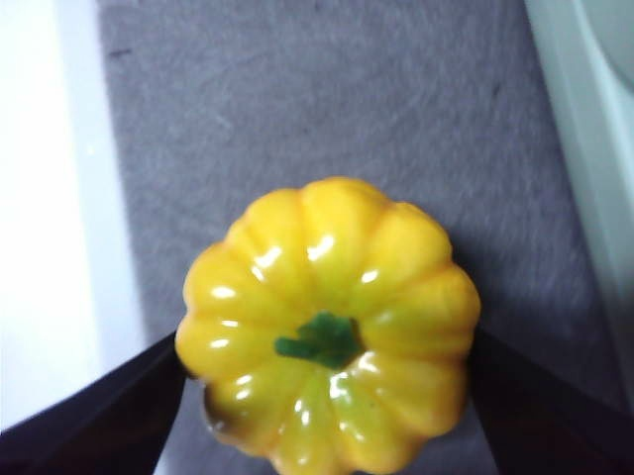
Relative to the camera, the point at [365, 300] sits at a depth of 9.6 centimetres.
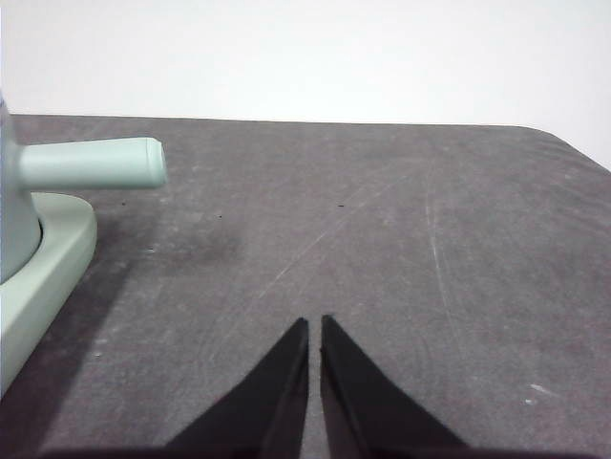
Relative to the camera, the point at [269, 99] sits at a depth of 68.5 centimetres.
